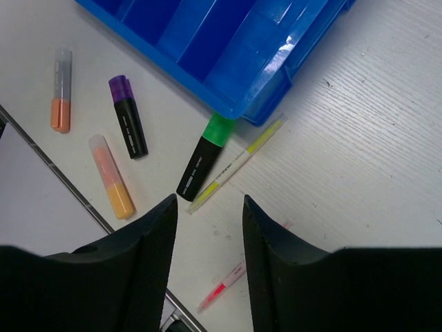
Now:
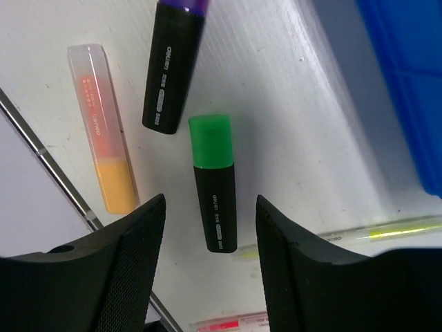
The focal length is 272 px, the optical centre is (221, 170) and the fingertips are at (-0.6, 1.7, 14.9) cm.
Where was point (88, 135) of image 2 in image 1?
[101, 176]
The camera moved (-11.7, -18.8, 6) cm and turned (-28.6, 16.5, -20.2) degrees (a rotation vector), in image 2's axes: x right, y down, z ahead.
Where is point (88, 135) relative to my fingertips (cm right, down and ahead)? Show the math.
In image 1: (101, 176)
Lens distortion: small
With the camera's turn undone = (101, 176) rotated by (28.6, -16.5, 20.2) degrees = (-9, -68)
Parallax in y = -68 - 135 = -203 px
Pixels from centre = -68 - 170 = -238 px
Depth = (focal length * move down - pixels from centre * move ahead) / parallax = (272 * (-18.8) - (-238) * 6) / (-203) = (-5113.6 - (-1428)) / (-203) = -3685.6 / (-203) = 18.2 cm
Right of the camera = (x - centre x) * depth / focal length = (88 - 221) * 18.2 / 272 = -8.9 cm
Down from the camera = (y - centre y) * depth / focal length = (135 - 170) * 18.2 / 272 = -2.3 cm
Offset = (right, down, depth) - fingertips = (-8.9, -2.3, 18.2) - (-0.6, 1.7, 14.9) = (-8.3, -4.0, 3.3) cm
Would closing now pinch that exact spot? no
